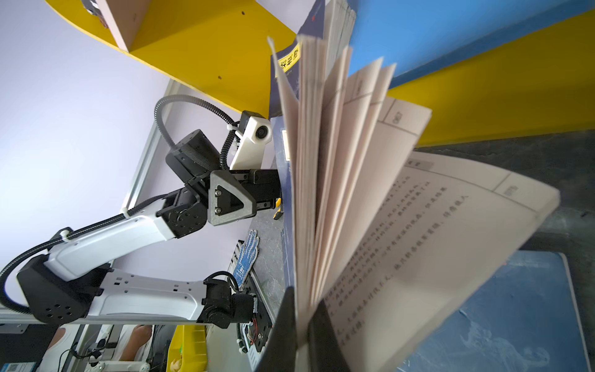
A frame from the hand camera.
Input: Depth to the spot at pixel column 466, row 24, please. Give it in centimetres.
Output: Approx. 14.9 cm
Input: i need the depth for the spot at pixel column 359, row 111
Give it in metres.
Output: Approx. 0.080 m
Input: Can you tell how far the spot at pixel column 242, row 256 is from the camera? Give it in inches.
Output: Approx. 29.5 in
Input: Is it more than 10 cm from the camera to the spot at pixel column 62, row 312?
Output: Yes
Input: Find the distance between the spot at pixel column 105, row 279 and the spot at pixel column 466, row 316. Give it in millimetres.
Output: Approx. 559 mm
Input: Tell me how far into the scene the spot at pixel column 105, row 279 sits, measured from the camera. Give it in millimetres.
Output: Approx. 386 mm
